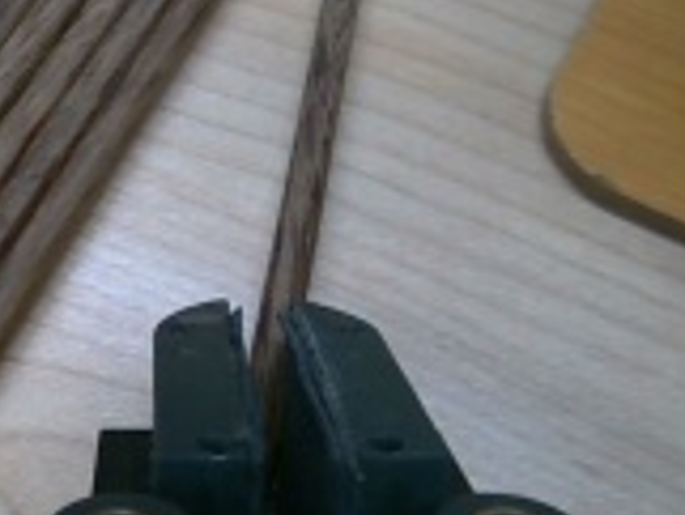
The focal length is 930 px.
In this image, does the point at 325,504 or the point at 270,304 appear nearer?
the point at 325,504

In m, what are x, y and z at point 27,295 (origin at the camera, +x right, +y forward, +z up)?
(-0.042, 0.118, -0.005)

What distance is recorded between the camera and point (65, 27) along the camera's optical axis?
0.132 meters

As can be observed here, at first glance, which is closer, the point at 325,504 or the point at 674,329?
the point at 325,504

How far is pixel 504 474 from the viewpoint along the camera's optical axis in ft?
0.380

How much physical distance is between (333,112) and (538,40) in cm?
3.1

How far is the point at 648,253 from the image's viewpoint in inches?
5.08

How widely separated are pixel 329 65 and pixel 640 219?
46 mm

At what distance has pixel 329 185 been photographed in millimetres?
129

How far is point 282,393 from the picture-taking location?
3.66 inches

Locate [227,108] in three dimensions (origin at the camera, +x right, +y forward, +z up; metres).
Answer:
(-0.017, 0.131, 0.021)

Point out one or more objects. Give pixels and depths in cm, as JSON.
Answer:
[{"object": "single dark wooden chopstick", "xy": [321, 82], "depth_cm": 13.4}]

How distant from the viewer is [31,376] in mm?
114

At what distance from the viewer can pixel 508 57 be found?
13.9 cm

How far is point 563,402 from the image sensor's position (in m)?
0.120

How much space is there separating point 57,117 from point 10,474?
1.93 inches

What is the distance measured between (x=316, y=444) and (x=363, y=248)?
0.047 meters
